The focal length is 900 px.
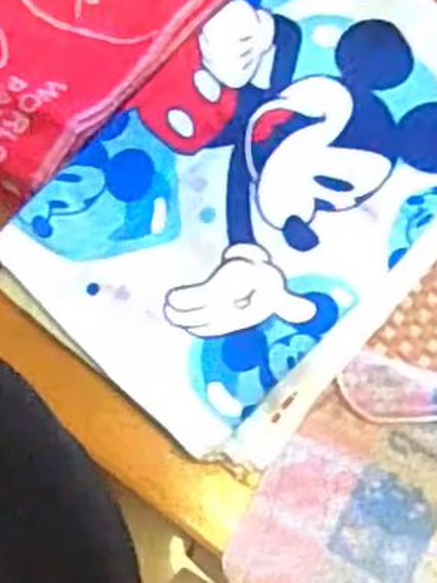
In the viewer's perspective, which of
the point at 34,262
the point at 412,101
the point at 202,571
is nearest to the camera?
the point at 34,262

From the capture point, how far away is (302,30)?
2.127ft

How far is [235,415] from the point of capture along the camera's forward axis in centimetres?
58.5

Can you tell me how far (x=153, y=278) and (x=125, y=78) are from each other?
138 mm

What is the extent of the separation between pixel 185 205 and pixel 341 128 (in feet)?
0.404

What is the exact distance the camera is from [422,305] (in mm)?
640

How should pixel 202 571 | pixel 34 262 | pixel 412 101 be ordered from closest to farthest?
pixel 34 262 < pixel 412 101 < pixel 202 571

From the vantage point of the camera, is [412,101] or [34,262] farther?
[412,101]

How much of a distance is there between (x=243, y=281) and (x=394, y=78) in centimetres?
18.4

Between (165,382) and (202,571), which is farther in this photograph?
(202,571)

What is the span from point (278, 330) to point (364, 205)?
10.4cm

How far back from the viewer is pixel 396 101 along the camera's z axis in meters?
0.640

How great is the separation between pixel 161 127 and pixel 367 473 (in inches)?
10.76

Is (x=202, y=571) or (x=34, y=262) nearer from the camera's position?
(x=34, y=262)

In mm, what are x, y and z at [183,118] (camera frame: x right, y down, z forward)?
(-24, -114, 606)

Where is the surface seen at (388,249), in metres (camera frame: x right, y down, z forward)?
(0.111, -0.027, 0.602)

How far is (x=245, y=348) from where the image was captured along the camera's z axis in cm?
59.1

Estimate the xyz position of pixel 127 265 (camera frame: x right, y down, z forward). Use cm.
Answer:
(-6.0, -1.7, 59.0)

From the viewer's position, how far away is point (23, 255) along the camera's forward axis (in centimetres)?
57.8

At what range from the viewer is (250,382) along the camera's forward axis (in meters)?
0.587

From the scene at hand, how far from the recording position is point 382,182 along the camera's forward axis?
0.619 meters

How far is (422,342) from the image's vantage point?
2.073 ft

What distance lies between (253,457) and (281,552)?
0.235 ft
